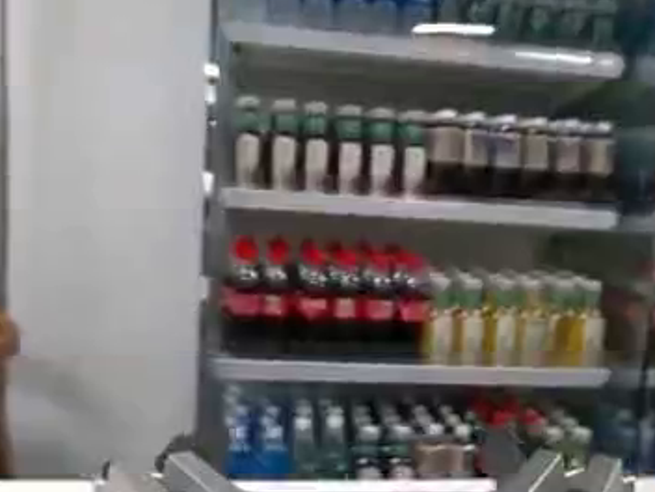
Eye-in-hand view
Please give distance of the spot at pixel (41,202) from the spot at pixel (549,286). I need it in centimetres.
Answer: 139.1 centimetres
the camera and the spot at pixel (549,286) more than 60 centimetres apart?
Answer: yes
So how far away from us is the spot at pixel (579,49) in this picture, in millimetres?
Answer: 1423 millimetres
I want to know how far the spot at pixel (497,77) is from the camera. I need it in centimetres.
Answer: 144.4 centimetres
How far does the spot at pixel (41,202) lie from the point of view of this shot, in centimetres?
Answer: 176.0 centimetres
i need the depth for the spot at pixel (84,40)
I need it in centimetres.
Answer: 175.9 centimetres
